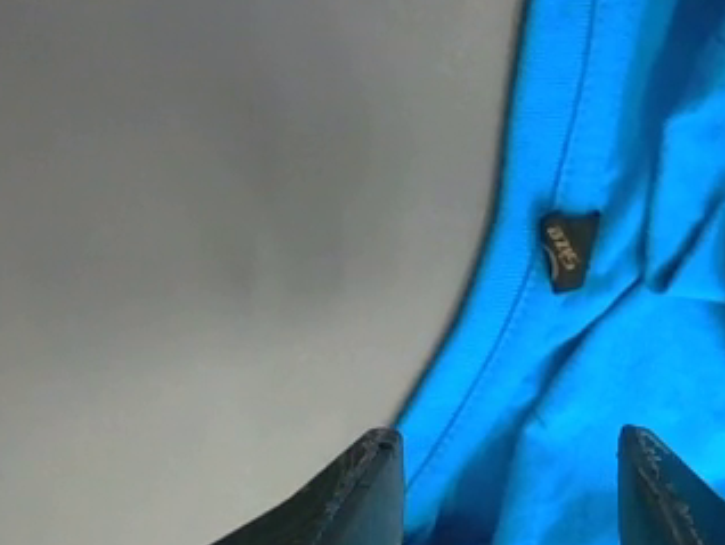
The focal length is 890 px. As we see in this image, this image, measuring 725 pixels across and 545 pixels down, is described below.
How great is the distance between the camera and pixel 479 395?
0.20m

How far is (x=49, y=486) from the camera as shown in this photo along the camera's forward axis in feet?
0.57

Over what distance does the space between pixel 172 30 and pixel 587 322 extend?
10.6 centimetres

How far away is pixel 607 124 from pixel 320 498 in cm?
10.2

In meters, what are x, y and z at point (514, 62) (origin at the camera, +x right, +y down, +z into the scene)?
(0.028, -0.039, 0.164)

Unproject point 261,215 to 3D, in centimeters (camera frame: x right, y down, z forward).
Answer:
(-1.7, -1.0, 16.2)

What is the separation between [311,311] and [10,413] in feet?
0.18

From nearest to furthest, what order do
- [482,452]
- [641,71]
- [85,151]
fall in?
[85,151] → [641,71] → [482,452]

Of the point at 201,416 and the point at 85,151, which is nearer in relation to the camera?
the point at 85,151

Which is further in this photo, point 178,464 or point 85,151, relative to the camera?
point 178,464

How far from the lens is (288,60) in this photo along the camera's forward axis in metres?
0.15

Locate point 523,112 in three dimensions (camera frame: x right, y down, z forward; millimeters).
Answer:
(30, -30, 168)

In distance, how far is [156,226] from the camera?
0.16m

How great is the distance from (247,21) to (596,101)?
0.07 metres

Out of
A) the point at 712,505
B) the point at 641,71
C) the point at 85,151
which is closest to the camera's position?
the point at 712,505

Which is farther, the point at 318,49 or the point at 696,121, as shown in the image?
the point at 696,121

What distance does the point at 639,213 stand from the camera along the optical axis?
182mm

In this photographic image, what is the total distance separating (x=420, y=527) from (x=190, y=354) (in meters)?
0.07

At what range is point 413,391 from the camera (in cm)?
19.4

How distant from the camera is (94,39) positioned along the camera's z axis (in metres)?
0.14

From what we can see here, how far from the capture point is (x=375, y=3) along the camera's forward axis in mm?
151

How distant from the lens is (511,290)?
186mm

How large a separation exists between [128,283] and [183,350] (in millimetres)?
17
